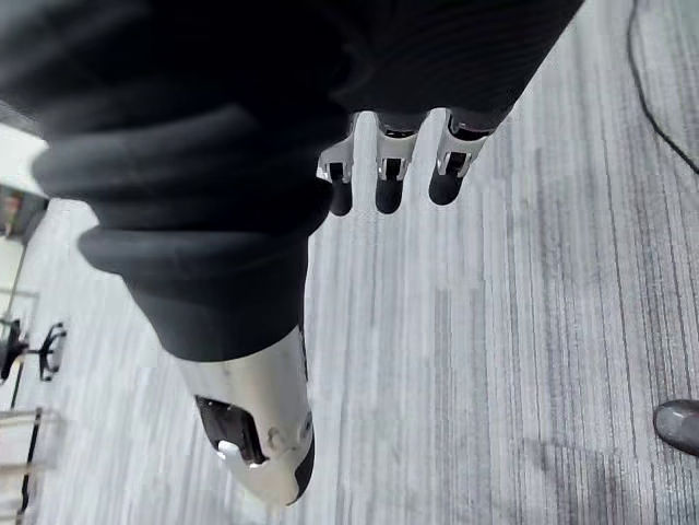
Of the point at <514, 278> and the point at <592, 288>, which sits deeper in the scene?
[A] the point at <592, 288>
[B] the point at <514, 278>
[B] the point at <514, 278>
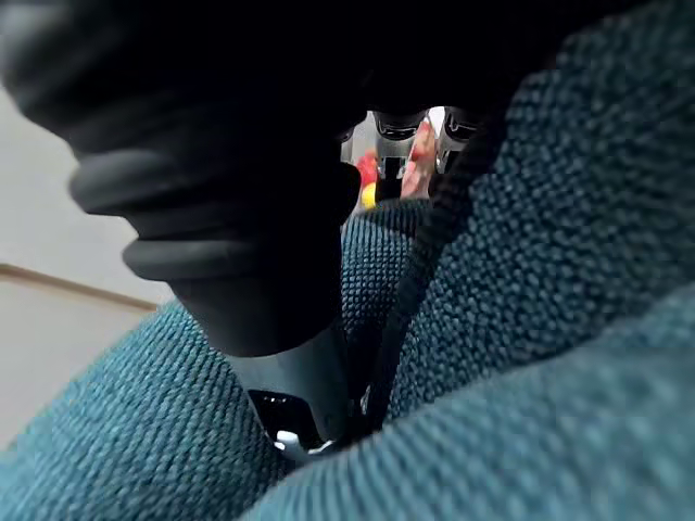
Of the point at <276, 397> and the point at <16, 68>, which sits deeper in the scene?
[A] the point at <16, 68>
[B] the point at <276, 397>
[B] the point at <276, 397>
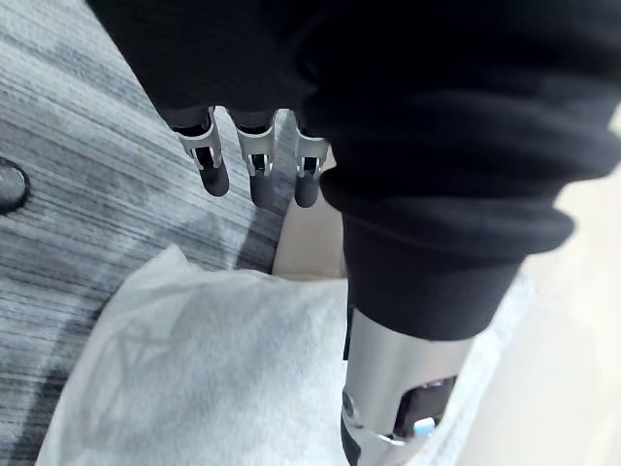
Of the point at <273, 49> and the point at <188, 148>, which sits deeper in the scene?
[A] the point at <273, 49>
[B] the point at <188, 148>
[B] the point at <188, 148>
